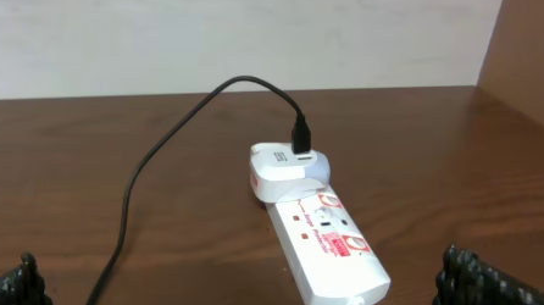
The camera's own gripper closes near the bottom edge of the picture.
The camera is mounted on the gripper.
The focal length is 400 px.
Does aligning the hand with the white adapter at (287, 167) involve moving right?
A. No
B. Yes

B. Yes

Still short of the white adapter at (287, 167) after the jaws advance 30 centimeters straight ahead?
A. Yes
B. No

B. No

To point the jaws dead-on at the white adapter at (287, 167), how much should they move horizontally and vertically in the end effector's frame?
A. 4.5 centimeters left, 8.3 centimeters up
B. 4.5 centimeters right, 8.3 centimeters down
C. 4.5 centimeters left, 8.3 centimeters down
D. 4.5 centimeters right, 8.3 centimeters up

B. 4.5 centimeters right, 8.3 centimeters down

